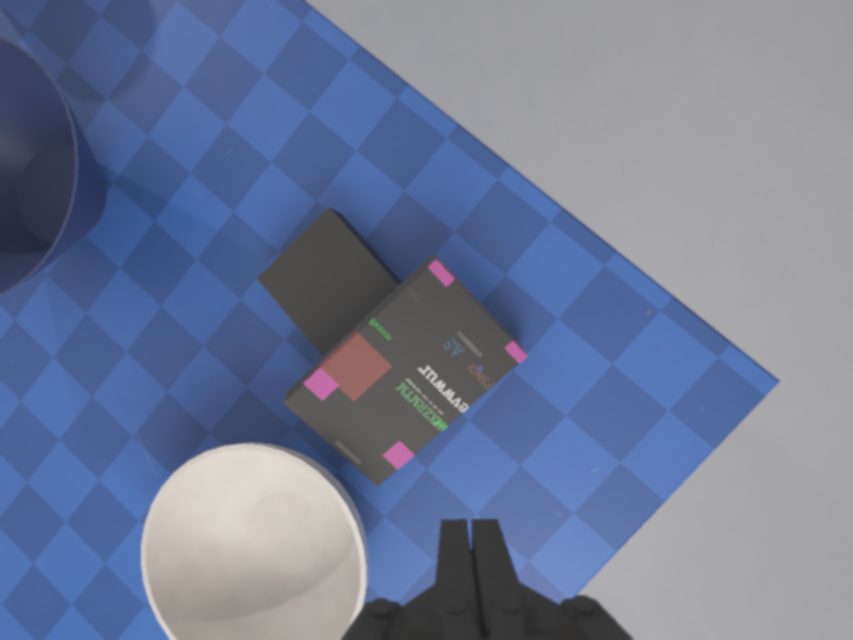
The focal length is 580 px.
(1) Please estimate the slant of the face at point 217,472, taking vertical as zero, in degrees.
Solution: About 33 deg
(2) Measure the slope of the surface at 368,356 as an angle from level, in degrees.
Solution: About 21 deg
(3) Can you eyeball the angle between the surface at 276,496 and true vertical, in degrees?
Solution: About 88 deg
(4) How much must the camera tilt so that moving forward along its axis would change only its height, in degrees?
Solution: About 10 deg
